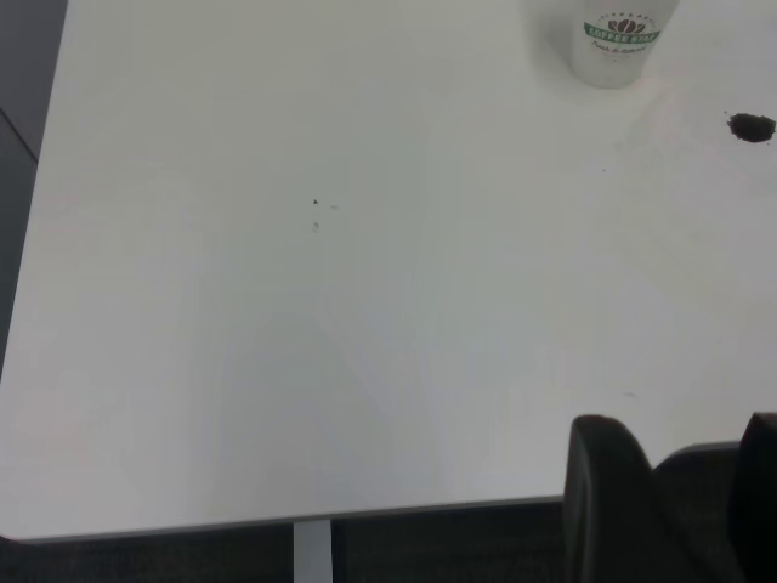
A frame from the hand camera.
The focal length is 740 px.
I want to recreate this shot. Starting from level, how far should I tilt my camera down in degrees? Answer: 62
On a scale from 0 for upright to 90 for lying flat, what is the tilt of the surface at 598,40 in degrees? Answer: 7
